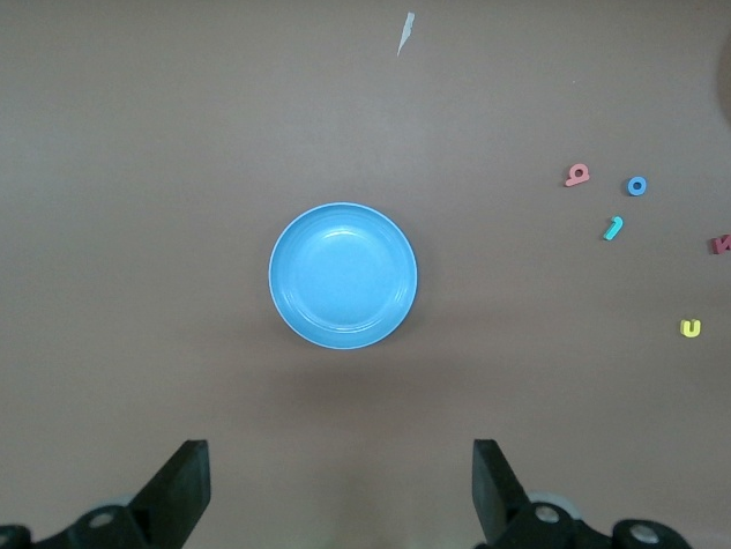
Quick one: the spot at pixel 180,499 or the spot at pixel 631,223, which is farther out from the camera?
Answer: Between the spot at pixel 631,223 and the spot at pixel 180,499, the more distant from the lens is the spot at pixel 631,223.
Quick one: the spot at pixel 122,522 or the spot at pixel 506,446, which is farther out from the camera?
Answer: Between the spot at pixel 506,446 and the spot at pixel 122,522, the more distant from the lens is the spot at pixel 506,446.
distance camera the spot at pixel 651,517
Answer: The camera is separated from the spot at pixel 651,517 by 66.6 centimeters.
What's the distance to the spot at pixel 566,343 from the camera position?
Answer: The distance between the lens and the spot at pixel 566,343 is 63.0 centimeters.
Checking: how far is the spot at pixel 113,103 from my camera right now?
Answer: The z-distance from the camera to the spot at pixel 113,103 is 59.2 centimeters.
